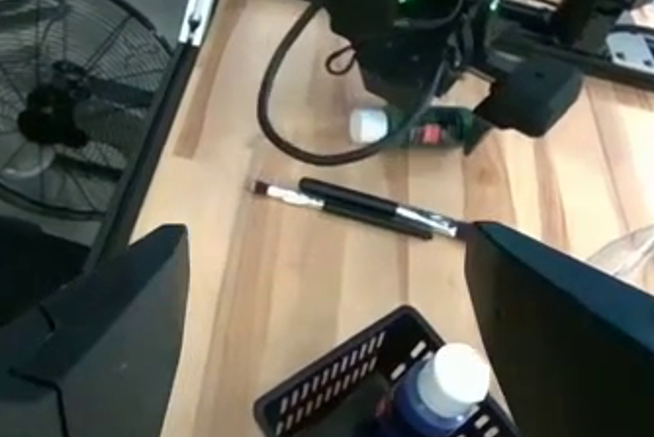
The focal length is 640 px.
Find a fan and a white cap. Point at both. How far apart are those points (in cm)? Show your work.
Fan: at (32, 57), depth ~ 111.8 cm
White cap: at (453, 385), depth ~ 27.8 cm
Gap across the image ~ 57.9 cm
Depth gap = 111.8 - 27.8 = 84.0 cm
Distance = sqrt(gap across the image**2 + depth gap**2) = sqrt(57.9**2 + 84.0**2) = 102.0 cm
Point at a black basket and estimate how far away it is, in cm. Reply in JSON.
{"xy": [310, 414], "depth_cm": 34.8}
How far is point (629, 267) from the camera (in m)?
0.35
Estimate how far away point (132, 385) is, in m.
0.08
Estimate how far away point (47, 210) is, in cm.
124.9
